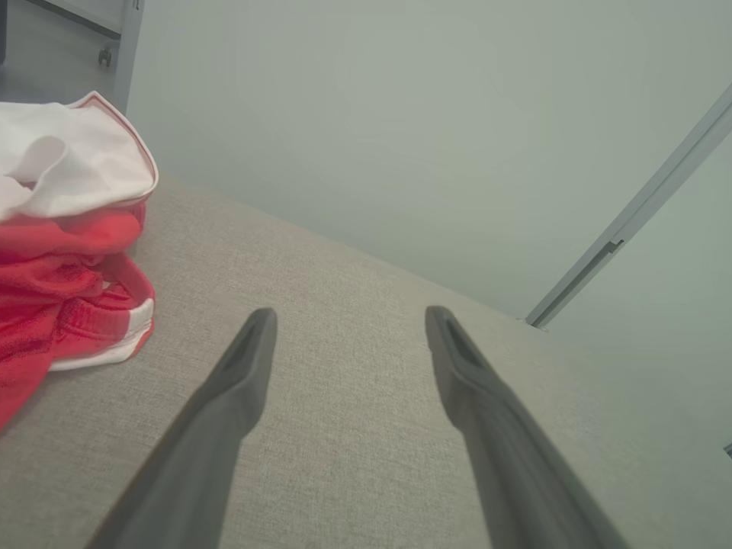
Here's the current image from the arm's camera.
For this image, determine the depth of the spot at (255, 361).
3.3 in
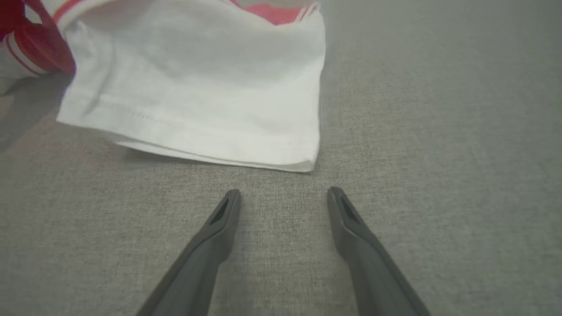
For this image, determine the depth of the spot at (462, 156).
4.0 in
